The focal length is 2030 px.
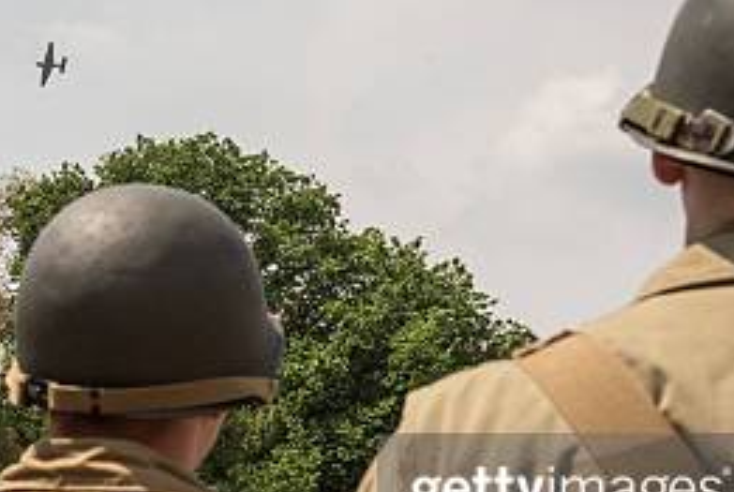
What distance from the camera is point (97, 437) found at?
5.43m

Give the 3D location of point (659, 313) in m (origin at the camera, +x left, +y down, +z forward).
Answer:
(-0.48, 0.11, 3.37)

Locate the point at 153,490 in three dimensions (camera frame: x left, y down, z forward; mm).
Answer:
(552, 633, 5223)

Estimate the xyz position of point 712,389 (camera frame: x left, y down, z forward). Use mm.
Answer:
(-539, 225, 3216)

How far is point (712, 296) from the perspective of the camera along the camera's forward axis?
3.38 metres

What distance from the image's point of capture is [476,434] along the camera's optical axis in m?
3.27

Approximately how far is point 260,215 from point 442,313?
583 centimetres

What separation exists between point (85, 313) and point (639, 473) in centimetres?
268

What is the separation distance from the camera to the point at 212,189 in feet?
177

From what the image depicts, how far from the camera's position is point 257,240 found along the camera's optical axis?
5301 centimetres

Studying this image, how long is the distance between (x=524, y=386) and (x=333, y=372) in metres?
47.0

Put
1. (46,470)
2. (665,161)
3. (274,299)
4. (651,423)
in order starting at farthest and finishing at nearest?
(274,299) > (46,470) > (665,161) > (651,423)

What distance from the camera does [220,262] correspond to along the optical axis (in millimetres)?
5742

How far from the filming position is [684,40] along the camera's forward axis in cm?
377

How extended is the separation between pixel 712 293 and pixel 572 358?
28 cm

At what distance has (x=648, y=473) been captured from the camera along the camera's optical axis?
3.16m

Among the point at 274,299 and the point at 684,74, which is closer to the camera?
the point at 684,74

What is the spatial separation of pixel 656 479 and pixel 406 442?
425 millimetres

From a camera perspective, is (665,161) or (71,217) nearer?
(665,161)

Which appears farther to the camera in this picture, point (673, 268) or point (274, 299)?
point (274, 299)

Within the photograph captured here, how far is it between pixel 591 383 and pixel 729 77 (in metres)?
0.71

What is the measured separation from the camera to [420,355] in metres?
50.6

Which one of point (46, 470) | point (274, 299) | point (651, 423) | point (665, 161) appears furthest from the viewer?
point (274, 299)
